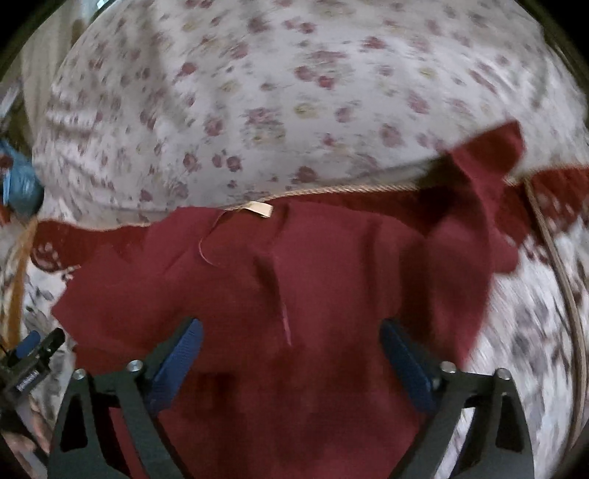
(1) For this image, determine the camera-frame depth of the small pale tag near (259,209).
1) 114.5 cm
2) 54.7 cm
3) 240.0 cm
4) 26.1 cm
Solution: 4
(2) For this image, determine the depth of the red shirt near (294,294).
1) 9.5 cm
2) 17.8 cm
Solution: 2
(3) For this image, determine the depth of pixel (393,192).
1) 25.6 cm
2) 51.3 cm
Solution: 1
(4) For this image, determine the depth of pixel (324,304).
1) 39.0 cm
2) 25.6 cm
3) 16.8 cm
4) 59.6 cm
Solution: 3
